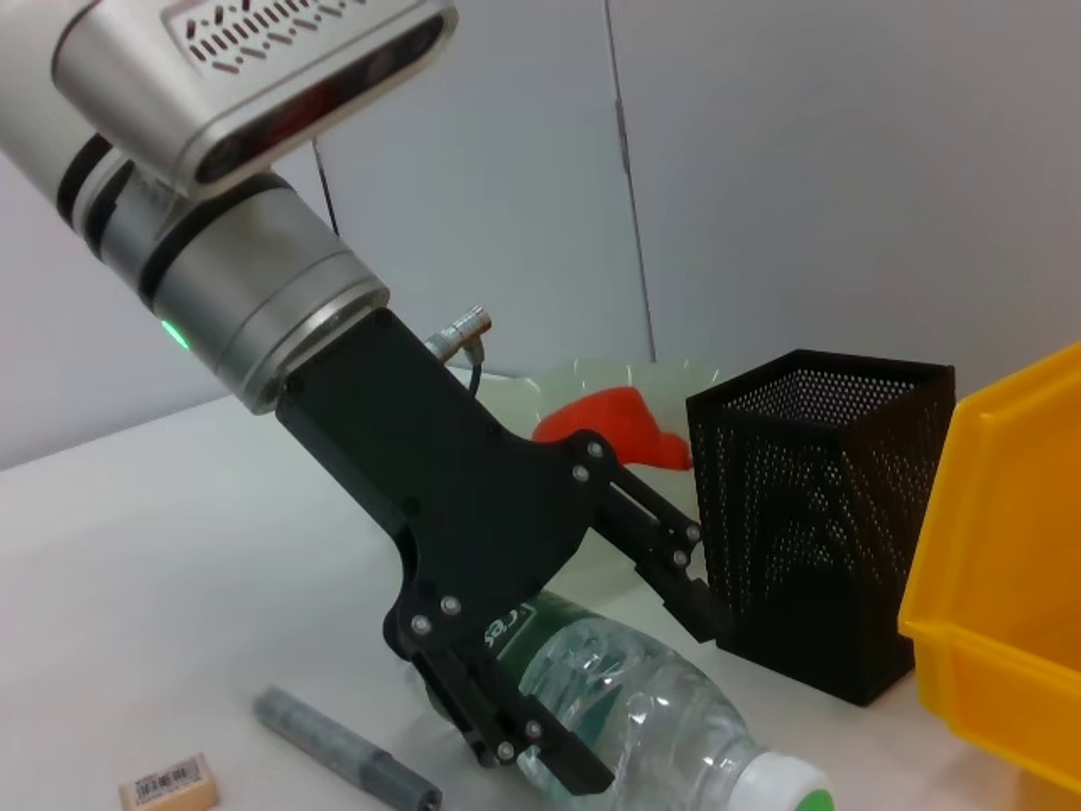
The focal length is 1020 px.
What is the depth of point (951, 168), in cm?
51.7
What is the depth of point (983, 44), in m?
0.49
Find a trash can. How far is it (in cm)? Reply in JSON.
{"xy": [1014, 558], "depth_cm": 32.4}
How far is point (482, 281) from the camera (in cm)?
84.4
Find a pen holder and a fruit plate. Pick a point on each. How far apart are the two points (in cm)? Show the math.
Pen holder: pixel (818, 509), depth ≈ 35.7 cm
Fruit plate: pixel (676, 377), depth ≈ 62.0 cm
Difference in the image plane ≈ 5.6 cm
Depth difference = 62.0 - 35.7 = 26.3 cm
Distance = √(difference in the image plane² + depth difference²) = √(5.6² + 26.3²) = 26.9 cm
